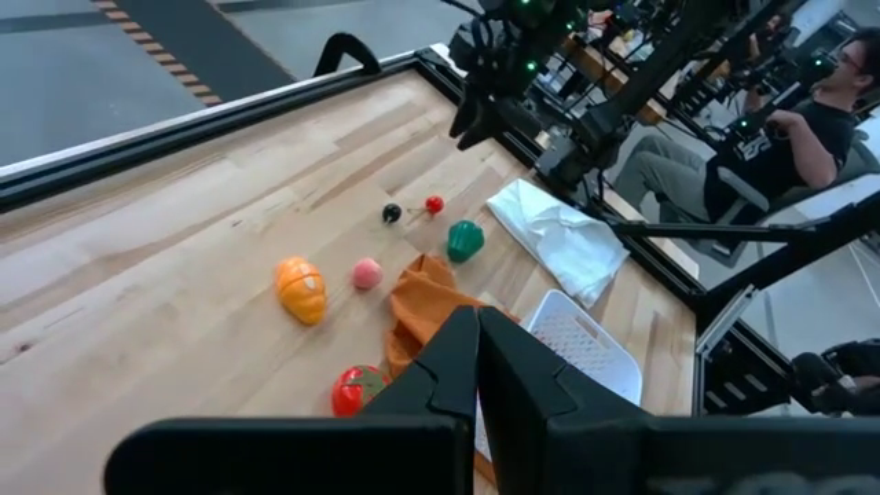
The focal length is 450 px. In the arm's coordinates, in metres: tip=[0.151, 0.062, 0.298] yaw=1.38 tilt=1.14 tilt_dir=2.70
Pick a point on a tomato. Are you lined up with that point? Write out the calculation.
Tomato: at (362, 382)
Going straight down, the gripper lands: below the picture
Error right in the picture ≈ 0.055 m
Error up in the picture ≈ 0.111 m
Picture right, in the arm's axes = (cos(yaw), sin(yaw)) = (cos(1.38), sin(1.38)) = (0.190, 0.982)
Picture up, in the arm's axes = (-sin(yaw), cos(yaw)) = (-0.982, 0.190)
Move = error right * picture right + error up * picture up = 0.055 * (0.190, 0.982) + 0.111 * (-0.982, 0.190) = (-0.099, 0.075) m
Target = tip + move = (0.151, 0.062) + (-0.099, 0.075) = (0.052, 0.137) m
Distance to move = sqrt((-0.099)^2 + 0.075^2) = 0.124 m
Lined up (within 0.02 m)? 0.124 >= 0.02, so no
